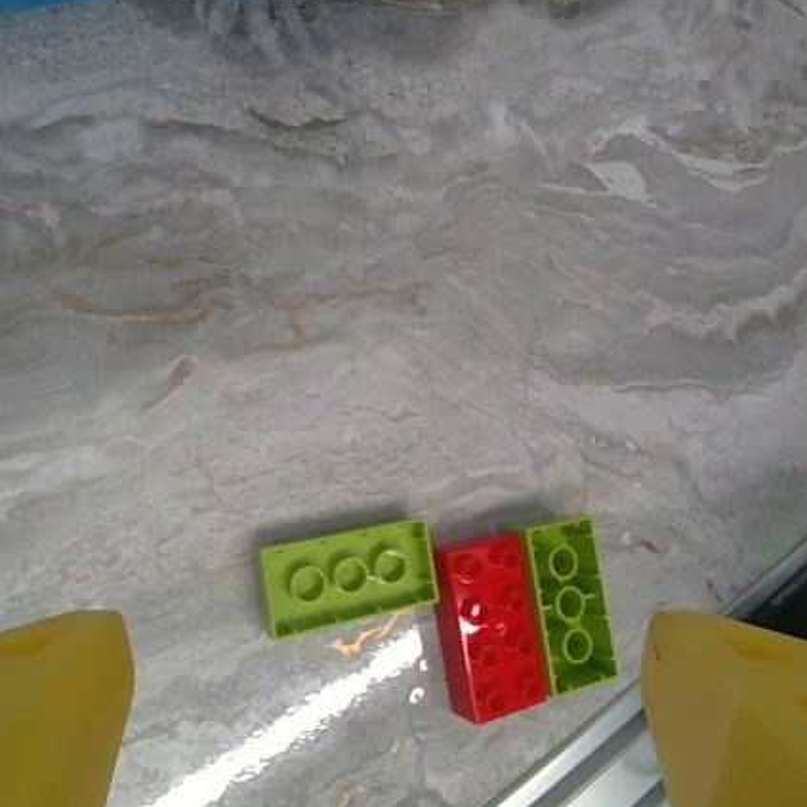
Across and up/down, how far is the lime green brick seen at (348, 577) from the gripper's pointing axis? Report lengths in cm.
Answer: 1.3 to the left; 11.2 down
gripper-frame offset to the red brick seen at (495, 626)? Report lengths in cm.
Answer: 4.2 to the right; 13.4 down; 14.2 forward
